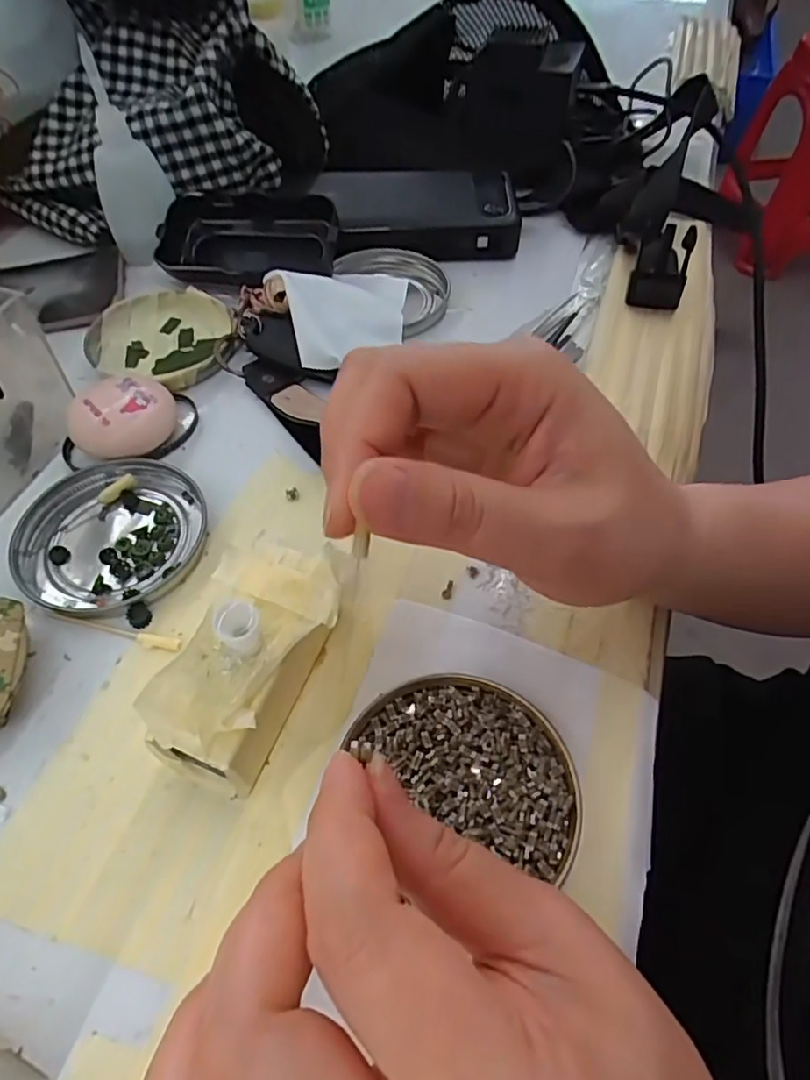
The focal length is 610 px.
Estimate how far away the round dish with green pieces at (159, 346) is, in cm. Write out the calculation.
Endpoints: (86, 334), (231, 334)
True size ≈ 8.2 cm
Size in pixels = 231 − 86 = 145 px
Distance = focal length × true size ÷ size in pixels = 610 × 8.2 ÷ 145 = 34.5 cm
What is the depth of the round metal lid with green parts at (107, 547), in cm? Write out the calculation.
Endpoints: (9, 539), (206, 539)
True size ≈ 8.7 cm
Size in pixels = 206 − 9 = 197 px
Distance = focal length × true size ÷ size in pixels = 610 × 8.7 ÷ 197 = 26.9 cm
